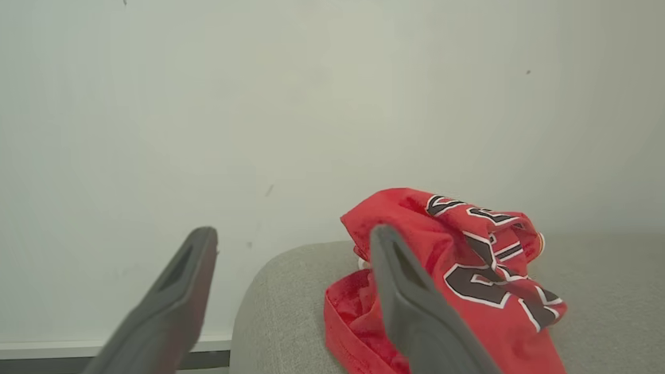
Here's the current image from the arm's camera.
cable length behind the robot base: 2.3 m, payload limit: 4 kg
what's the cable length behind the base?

2.3 m

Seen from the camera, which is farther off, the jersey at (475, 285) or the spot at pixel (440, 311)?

the jersey at (475, 285)

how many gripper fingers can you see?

There are two gripper fingers in view.

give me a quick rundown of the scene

A crumpled red garment with black and white markings is lying on a grey fabric surface. Behind it is a plain pale wall with a few small marks. Two grey gripper fingers reach in from the bottom of the frame.

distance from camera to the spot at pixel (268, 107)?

54 centimeters

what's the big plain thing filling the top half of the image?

A pale wall

